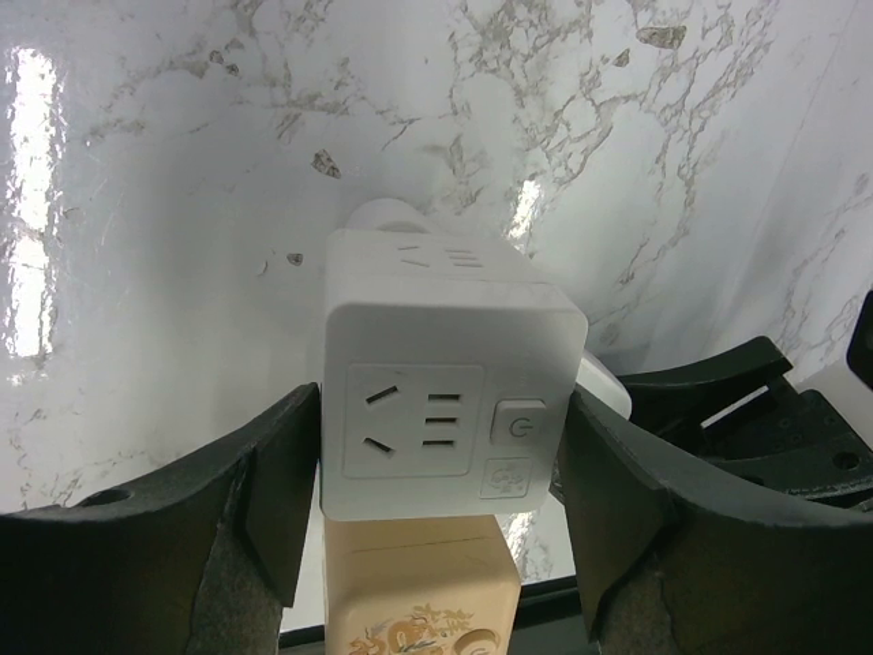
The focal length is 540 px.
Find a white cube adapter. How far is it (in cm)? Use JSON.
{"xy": [453, 347], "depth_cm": 11.4}
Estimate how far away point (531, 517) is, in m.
0.304
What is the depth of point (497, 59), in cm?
18.9
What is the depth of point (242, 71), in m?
0.157
